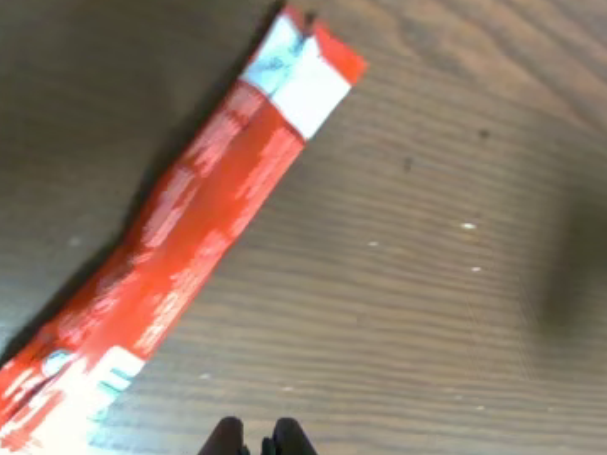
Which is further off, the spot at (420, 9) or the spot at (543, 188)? spot at (543, 188)
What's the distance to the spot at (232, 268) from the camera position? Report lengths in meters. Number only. 0.173
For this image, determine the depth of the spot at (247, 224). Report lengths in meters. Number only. 0.174
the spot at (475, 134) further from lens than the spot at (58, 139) yes
